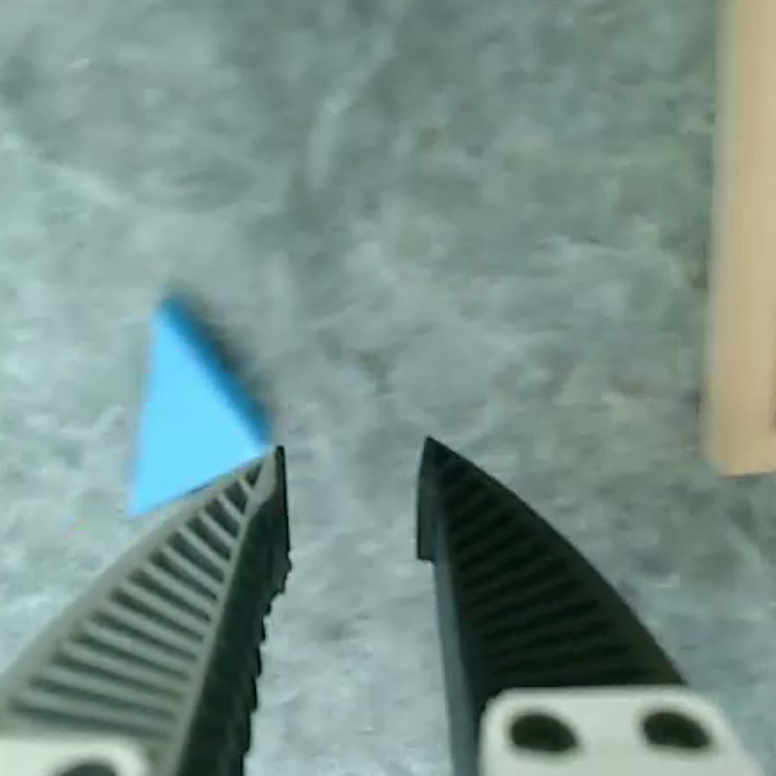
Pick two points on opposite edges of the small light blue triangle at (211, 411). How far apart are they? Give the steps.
Real span ~ 2.5 cm
Endpoints: (141, 403), (270, 418)
Apparent span = sqrt((270 - 141)**2 + (418 - 403)**2) = 130 px
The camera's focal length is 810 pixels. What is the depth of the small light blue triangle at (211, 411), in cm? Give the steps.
Distance = focal length * real span / apparent span = 810 * 2.5 / 130 = 15.6 cm
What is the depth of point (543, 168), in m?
0.138
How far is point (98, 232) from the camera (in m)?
0.144
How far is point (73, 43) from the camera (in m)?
0.130
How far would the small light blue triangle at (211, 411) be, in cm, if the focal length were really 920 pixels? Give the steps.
Distance = focal length * real span / apparent span = 920 * 2.5 / 130 = 17.7 cm
